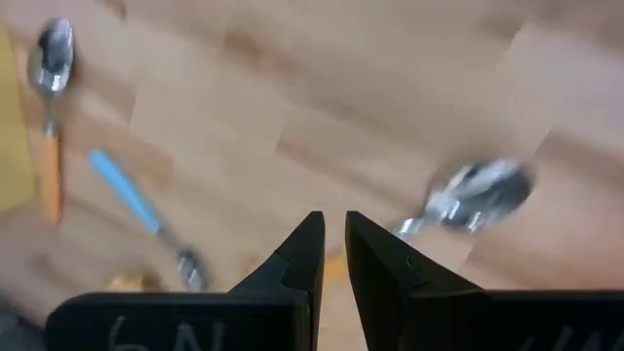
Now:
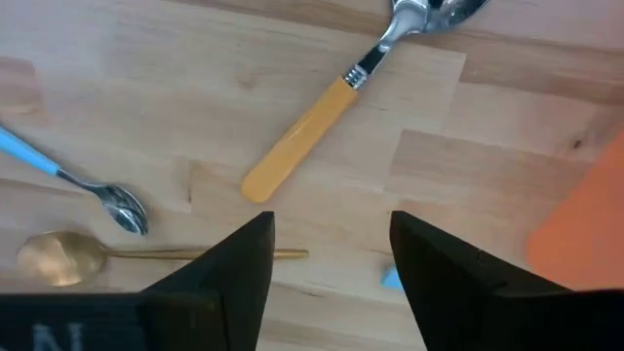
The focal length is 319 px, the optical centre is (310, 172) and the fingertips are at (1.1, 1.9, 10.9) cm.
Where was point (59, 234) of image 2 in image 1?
[141, 272]
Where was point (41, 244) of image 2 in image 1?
[130, 276]
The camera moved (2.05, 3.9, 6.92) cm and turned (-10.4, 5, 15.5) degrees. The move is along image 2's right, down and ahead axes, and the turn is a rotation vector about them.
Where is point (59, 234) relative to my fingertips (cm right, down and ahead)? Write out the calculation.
Same point in image 1: (141, 272)
Lens distortion: small
With the camera's turn undone = (141, 272) rotated by (10.4, -5, -15.5) degrees = (140, 259)
Shift in x = 140 - 59 = 81 px
Pixels from centre = 140 - 310 = -170 px
Depth = (focal length * move right - pixels from centre * move ahead) / shift = (319 * 2.05 - (-170) * 6.92) / 81 = (653.95 - (-1176.4)) / 81 = 1830.35 / 81 = 22.6 cm
Right of the camera ≈ -18.0 cm
Down from the camera ≈ 4.4 cm
Offset = (right, down, depth) - fingertips = (-18.0, 4.4, 22.6) - (1.1, 1.9, 10.9) = (-19.1, 2.5, 11.7) cm
Would closing now pinch that exact spot? no
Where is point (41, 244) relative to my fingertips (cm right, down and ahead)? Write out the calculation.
Same point in image 1: (130, 276)
Lens distortion: small
With the camera's turn undone = (130, 276) rotated by (10.4, -5, -15.5) degrees = (130, 266)
Shift in x = 130 - 41 = 89 px
Pixels from centre = 130 - 310 = -180 px
Depth = (focal length * move right - pixels from centre * move ahead) / shift = (319 * 2.05 - (-180) * 6.92) / 89 = (653.95 - (-1245.6)) / 89 = 1899.55 / 89 = 21.3 cm
Right of the camera ≈ -18.2 cm
Down from the camera ≈ 4.8 cm
Offset = (right, down, depth) - fingertips = (-18.2, 4.8, 21.3) - (1.1, 1.9, 10.9) = (-19.3, 2.9, 10.4) cm
Would closing now pinch that exact spot? no
